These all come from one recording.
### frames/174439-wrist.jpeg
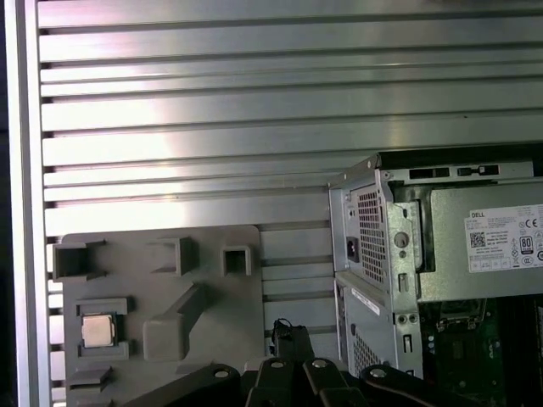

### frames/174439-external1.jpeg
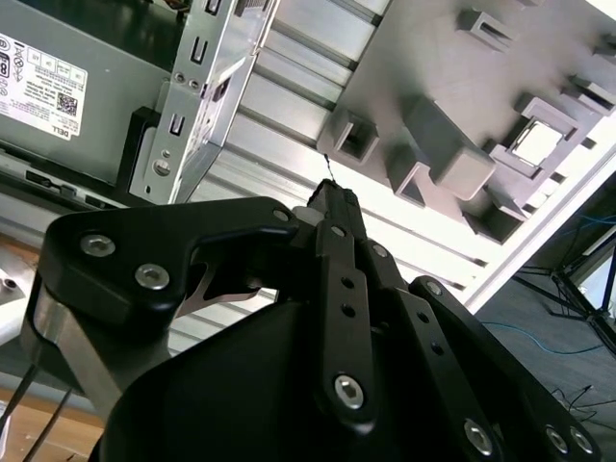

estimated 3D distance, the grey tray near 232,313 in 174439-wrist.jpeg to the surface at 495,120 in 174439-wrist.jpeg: 38 centimeters
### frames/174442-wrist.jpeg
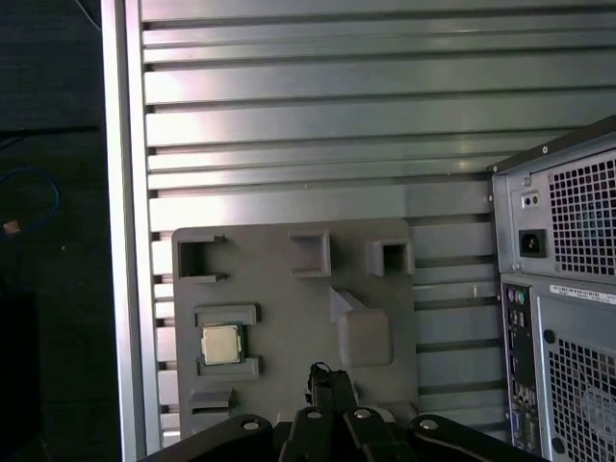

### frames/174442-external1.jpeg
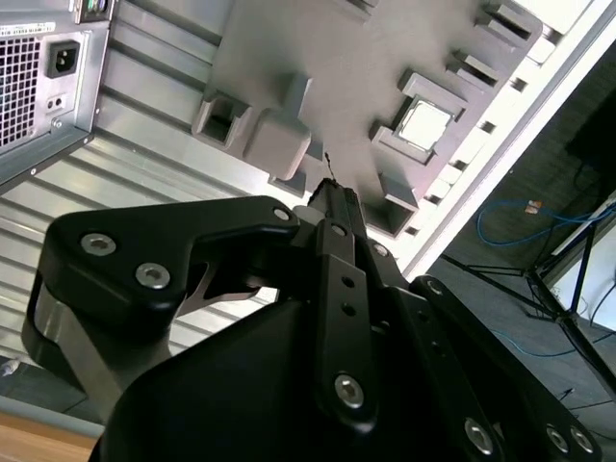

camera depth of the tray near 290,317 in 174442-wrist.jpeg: 35 centimeters
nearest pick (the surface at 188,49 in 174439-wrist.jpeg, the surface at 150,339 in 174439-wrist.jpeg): the surface at 150,339 in 174439-wrist.jpeg
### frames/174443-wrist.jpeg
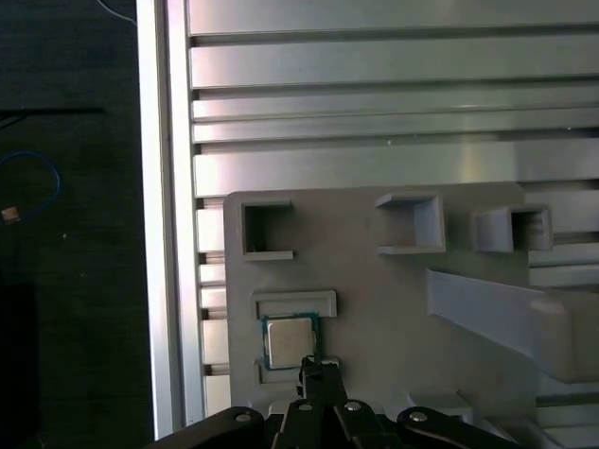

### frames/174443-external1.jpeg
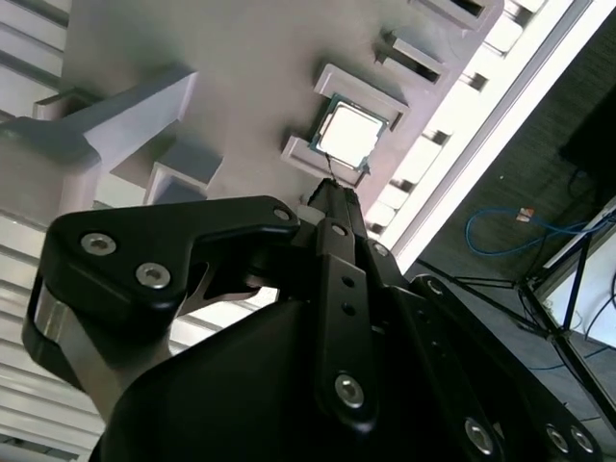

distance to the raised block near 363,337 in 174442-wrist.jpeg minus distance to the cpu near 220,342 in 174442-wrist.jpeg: -12 centimeters
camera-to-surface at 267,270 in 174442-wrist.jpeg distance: 35 centimeters
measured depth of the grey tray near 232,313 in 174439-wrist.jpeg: 37 centimeters
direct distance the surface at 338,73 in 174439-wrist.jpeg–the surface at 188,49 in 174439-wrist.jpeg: 18 centimeters
